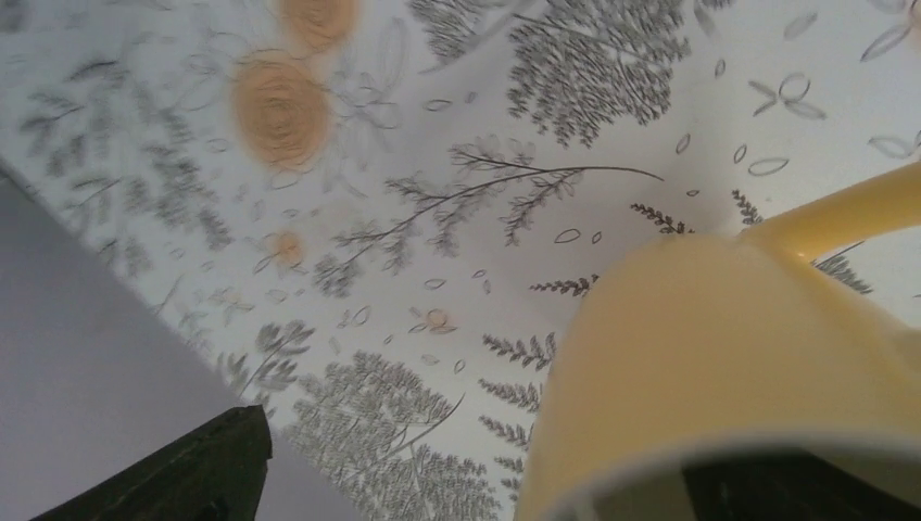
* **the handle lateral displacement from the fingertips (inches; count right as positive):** 4
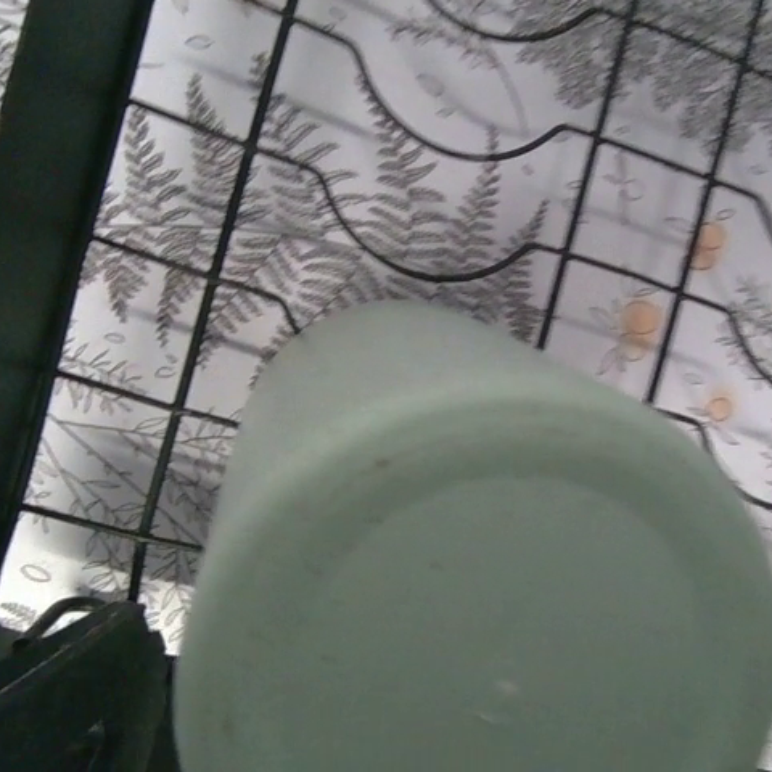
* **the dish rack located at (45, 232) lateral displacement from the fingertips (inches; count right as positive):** -4
